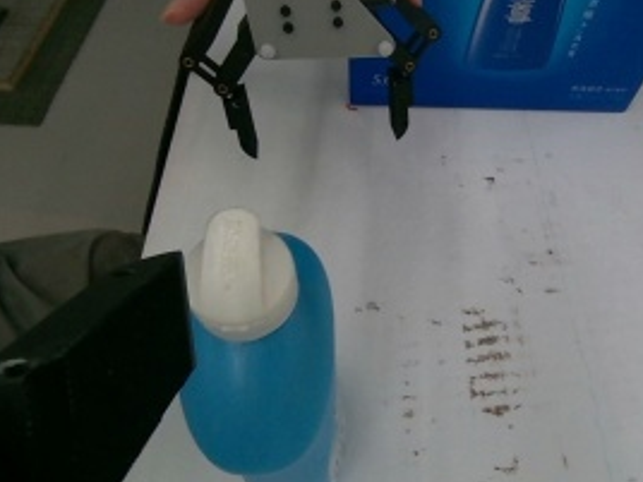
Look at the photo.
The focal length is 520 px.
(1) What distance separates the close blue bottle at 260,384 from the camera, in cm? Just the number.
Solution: 15.8
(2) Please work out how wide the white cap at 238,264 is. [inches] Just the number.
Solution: 1.3
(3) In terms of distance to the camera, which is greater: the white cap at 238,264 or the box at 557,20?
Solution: box
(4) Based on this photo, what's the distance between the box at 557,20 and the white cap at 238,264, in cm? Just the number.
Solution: 33.5
